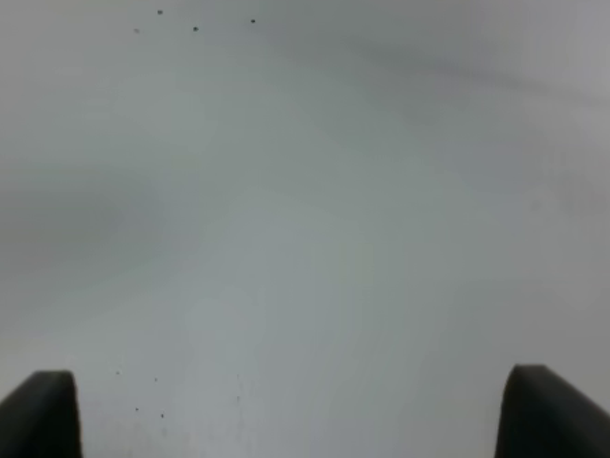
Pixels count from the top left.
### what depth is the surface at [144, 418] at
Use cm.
I'd say 38.2 centimetres.

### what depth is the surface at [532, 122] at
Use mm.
Looks like 455 millimetres.

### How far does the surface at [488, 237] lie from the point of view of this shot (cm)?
Somewhere near 42.9 centimetres.

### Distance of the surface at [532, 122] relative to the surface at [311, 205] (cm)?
I'd say 12.9 centimetres.

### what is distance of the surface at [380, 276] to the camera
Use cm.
Roughly 41.6 centimetres from the viewpoint.

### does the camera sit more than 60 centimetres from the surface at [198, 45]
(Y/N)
N.

